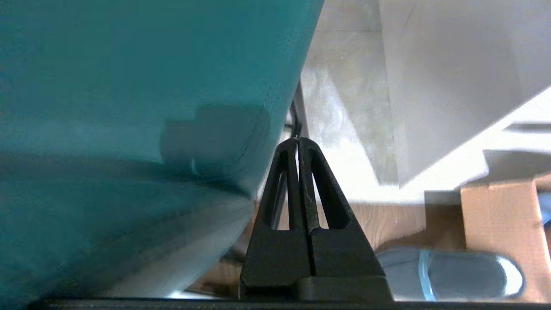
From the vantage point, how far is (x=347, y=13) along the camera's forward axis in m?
0.945

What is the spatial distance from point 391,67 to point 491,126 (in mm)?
533

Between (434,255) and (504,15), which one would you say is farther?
(434,255)

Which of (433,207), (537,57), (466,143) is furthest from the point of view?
(433,207)

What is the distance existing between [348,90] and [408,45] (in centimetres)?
19.6

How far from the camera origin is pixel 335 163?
2.511 feet

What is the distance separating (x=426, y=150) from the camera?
581 millimetres

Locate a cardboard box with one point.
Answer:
(499,224)

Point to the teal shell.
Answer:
(129, 108)

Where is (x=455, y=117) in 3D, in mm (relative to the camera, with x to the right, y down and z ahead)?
(305, -66, 473)

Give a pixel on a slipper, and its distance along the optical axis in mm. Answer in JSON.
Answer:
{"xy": [448, 275], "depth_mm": 530}

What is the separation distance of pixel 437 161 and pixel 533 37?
0.856 feet

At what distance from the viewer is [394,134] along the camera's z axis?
77.9 centimetres

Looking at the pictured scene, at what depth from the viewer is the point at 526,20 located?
325mm

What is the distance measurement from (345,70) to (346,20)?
201mm

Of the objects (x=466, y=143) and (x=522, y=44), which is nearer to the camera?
(x=522, y=44)

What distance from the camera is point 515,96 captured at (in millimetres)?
333

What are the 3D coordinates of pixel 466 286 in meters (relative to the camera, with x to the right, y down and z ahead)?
(0.355, 0.245, 0.515)

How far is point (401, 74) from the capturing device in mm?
764

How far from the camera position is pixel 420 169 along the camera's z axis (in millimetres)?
618
